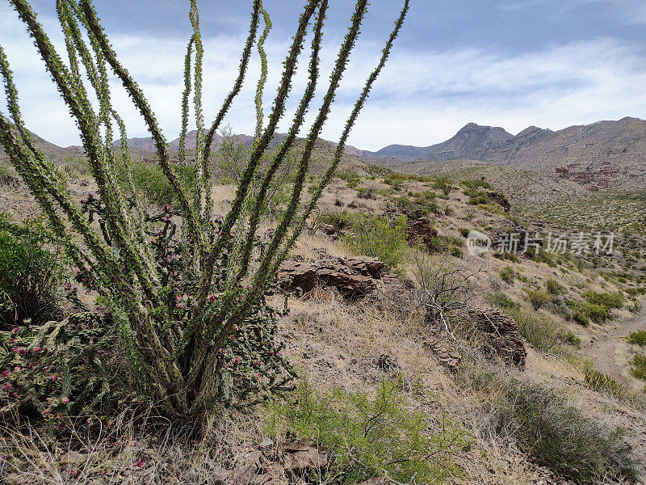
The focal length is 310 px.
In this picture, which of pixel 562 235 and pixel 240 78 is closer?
pixel 240 78

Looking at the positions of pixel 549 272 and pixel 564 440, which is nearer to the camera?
pixel 564 440

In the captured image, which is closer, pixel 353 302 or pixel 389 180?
pixel 353 302

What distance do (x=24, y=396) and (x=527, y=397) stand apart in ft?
14.7

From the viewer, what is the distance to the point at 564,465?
2.88m

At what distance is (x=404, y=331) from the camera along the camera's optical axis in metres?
4.50

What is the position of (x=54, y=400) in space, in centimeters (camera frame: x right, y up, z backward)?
(-160, -94, -185)

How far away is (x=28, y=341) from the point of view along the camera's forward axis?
2.02 metres

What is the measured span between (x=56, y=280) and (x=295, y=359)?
7.63 ft

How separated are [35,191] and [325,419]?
226 cm

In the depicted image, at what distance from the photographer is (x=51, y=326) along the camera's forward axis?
213cm

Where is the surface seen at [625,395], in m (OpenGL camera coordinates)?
(5.49, -2.78, -5.64)

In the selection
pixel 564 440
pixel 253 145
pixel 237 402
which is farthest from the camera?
pixel 564 440

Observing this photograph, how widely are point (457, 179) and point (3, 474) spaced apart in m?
53.9

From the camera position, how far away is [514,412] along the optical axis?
10.9 ft

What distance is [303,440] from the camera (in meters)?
2.21

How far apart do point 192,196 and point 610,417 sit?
5827 mm

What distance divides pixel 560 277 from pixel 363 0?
19.9 m

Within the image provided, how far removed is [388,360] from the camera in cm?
362

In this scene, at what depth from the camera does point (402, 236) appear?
775cm

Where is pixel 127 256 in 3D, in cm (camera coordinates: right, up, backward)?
(-109, -8, -173)

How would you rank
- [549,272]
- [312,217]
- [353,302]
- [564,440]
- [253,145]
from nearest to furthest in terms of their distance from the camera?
[253,145], [564,440], [353,302], [312,217], [549,272]

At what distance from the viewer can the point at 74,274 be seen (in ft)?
10.4
